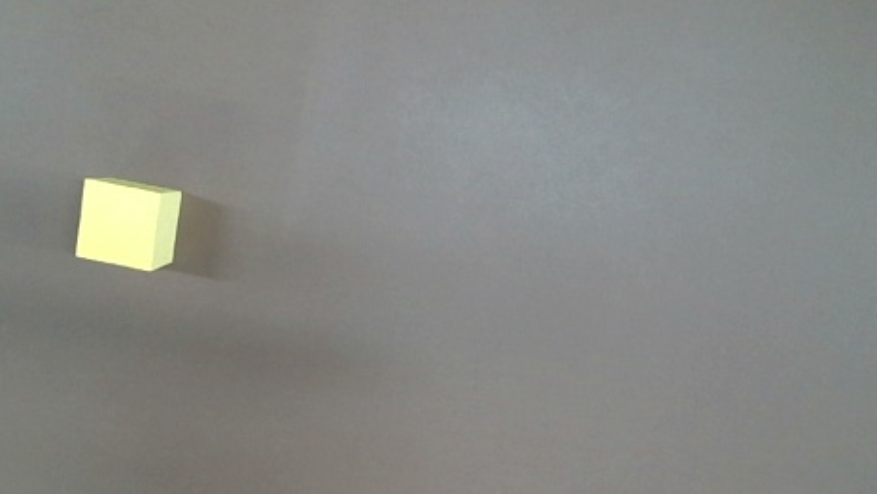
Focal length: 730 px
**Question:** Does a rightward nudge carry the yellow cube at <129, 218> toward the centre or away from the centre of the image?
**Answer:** toward the centre

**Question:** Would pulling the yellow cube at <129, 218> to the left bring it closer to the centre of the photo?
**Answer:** no

